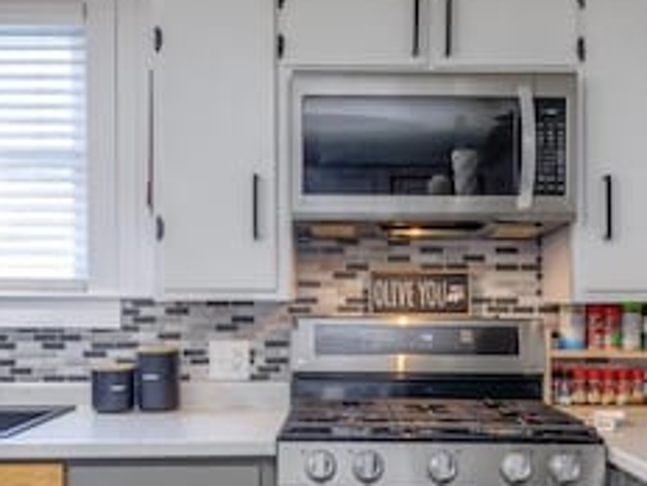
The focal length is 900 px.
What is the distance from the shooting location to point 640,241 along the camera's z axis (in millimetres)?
2495

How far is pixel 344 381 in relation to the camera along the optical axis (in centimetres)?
266

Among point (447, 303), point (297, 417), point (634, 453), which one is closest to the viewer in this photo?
point (634, 453)

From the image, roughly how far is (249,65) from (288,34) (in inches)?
5.4

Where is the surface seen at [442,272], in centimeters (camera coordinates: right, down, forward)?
(37, 9, 278)

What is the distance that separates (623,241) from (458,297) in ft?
1.71

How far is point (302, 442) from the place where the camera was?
2.08 meters

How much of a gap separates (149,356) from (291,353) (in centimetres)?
42

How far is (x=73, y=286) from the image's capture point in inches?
112

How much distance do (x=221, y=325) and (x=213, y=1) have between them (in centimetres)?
96

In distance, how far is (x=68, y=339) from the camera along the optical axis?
2.82m

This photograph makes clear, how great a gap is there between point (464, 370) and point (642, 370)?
22.0 inches

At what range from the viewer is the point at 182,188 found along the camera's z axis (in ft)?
8.29

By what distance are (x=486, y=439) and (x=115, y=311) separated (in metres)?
1.30

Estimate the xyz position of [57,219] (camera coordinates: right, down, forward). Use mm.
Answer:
(-835, -69, 2863)

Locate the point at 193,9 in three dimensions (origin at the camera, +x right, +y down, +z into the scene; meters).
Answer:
(-0.36, -0.64, 2.55)

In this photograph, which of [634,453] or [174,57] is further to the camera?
[174,57]

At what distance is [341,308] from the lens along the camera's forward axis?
2.79 meters

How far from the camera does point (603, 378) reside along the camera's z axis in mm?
2671

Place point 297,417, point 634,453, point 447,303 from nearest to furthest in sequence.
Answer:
point 634,453 → point 297,417 → point 447,303

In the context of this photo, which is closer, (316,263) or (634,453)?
(634,453)

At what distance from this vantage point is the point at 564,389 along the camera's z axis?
2.66 metres
